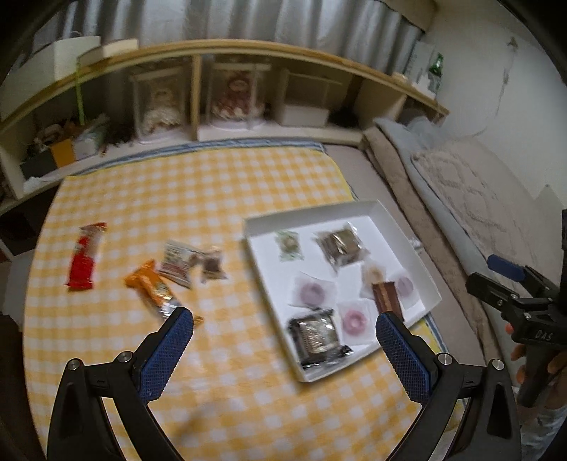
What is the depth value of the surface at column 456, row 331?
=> 40.0 cm.
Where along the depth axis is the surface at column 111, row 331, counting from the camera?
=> 24.7 cm.
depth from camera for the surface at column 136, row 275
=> 29.7 cm.
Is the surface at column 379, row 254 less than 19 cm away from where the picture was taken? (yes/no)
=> No.
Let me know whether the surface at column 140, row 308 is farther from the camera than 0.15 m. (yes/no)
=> Yes.
